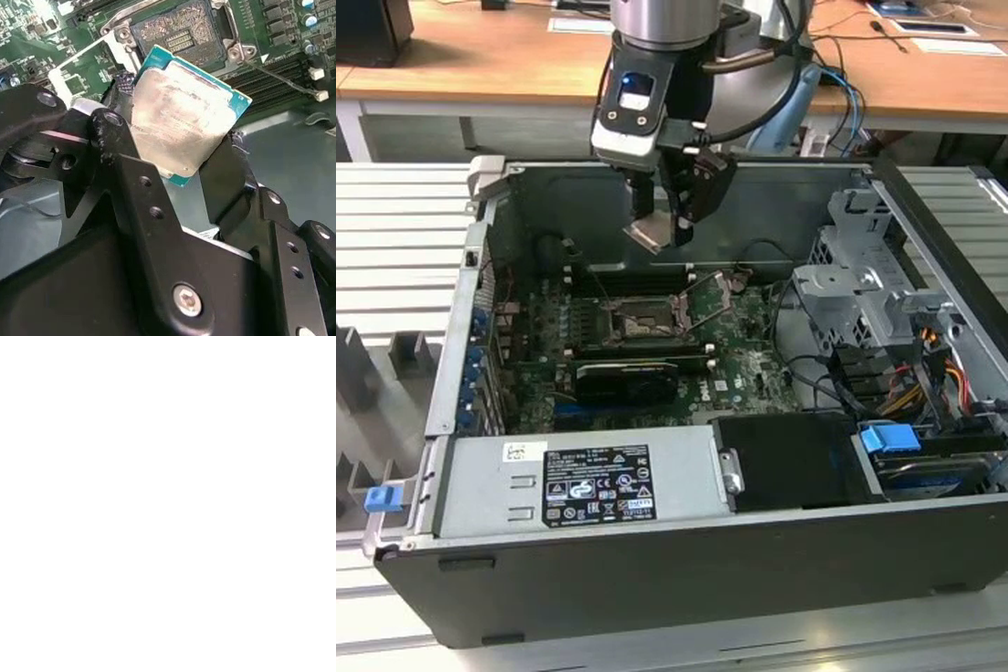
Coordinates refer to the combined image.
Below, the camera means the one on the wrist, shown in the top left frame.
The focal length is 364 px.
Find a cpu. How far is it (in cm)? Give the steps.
Pixel: (184, 123)
Edges: (132, 93), (218, 144)
Apparent size = √((218 − 132)² + (144 − 93)²) = 100 px
True size ≈ 4.2 cm
Depth = focal length × true size ÷ apparent size = 364 × 4.2 ÷ 100 = 15.3 cm
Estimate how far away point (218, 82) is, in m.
0.14
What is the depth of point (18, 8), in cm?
26.0
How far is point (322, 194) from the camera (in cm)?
23.2
